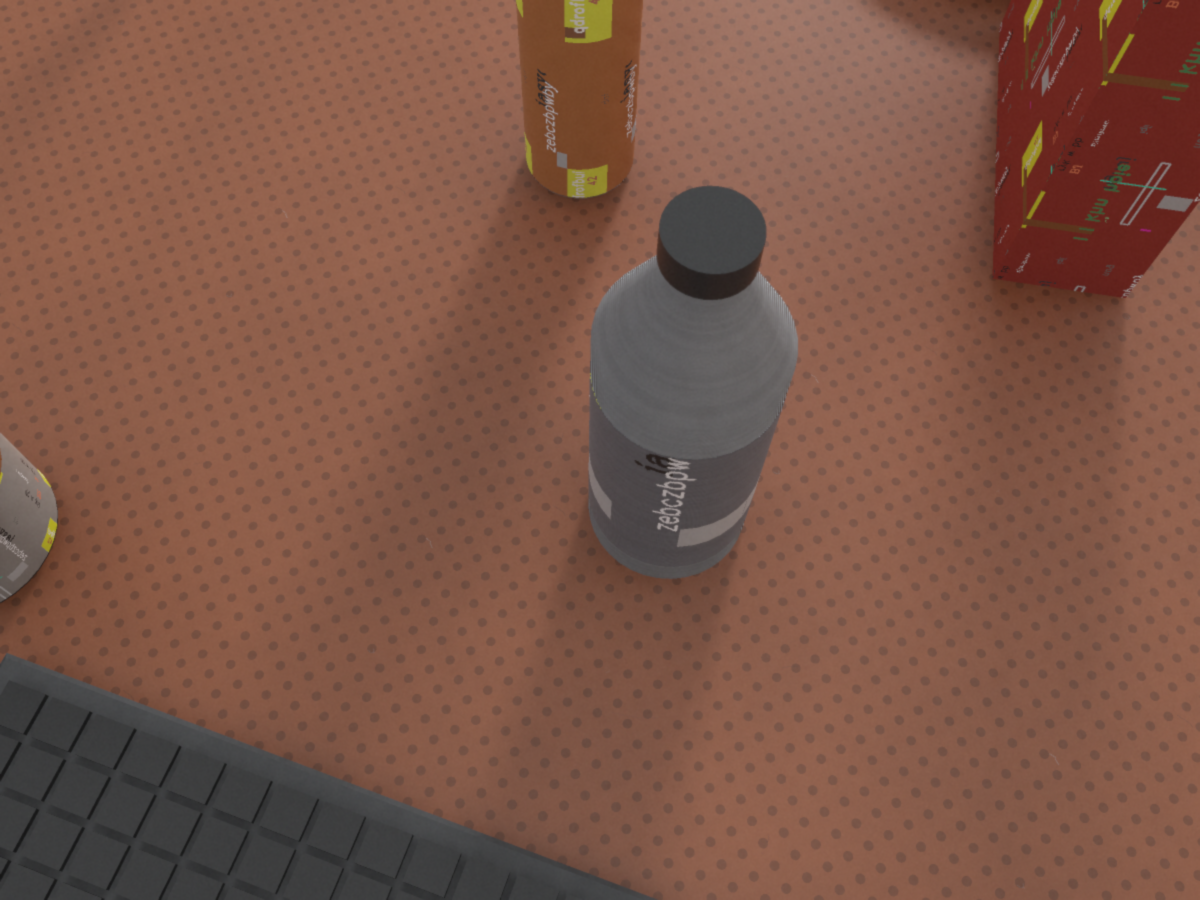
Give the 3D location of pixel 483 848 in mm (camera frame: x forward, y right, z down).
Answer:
(426, -43, 145)

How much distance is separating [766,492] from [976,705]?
121mm

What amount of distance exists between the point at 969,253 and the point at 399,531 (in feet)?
0.981

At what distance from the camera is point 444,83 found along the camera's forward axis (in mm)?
602

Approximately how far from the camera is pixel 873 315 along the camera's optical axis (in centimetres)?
54.4

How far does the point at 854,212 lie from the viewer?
0.570 metres

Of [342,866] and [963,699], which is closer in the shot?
[342,866]

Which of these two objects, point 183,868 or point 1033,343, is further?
point 1033,343

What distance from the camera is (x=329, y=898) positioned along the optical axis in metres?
0.416

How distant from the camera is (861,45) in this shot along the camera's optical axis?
0.617 metres

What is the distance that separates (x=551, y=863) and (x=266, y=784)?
109 mm

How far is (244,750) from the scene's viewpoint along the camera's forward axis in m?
0.440

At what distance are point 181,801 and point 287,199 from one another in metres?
0.286

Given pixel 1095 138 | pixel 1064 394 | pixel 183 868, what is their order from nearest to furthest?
pixel 183 868, pixel 1095 138, pixel 1064 394

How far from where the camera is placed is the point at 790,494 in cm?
50.4

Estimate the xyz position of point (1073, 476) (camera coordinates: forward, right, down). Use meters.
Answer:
(0.510, 0.207, 0.012)

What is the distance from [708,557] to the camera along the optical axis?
0.474m
